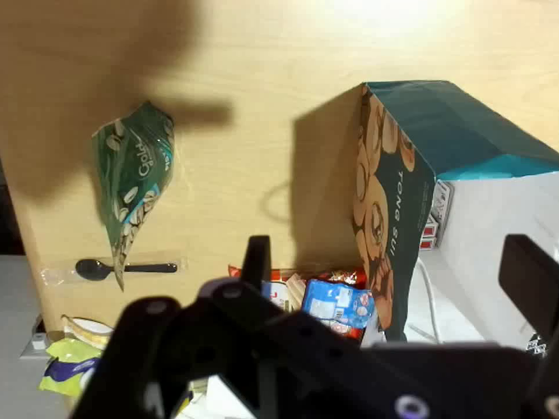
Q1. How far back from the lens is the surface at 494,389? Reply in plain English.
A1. 81 mm from the camera.

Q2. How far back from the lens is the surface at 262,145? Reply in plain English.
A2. 542 mm from the camera.

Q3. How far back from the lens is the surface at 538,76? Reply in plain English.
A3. 513 mm from the camera.

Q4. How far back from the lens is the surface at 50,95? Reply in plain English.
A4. 504 mm from the camera.

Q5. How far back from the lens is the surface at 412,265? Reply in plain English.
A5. 331 mm from the camera.

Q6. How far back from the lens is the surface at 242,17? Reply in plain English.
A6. 468 mm from the camera.

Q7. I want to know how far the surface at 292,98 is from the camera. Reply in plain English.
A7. It's roughly 514 mm from the lens.

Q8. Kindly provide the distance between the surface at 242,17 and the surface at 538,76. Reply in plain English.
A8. 368 mm

